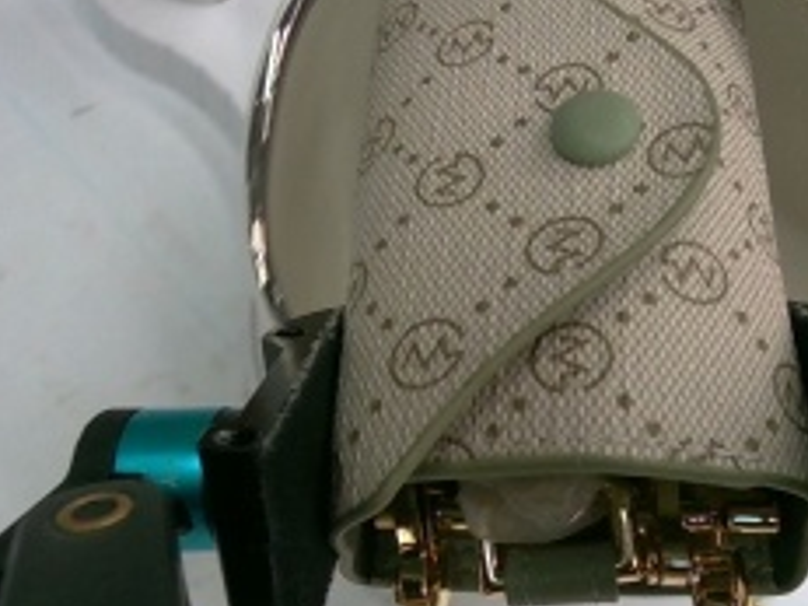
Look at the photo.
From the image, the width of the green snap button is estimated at 1 cm.
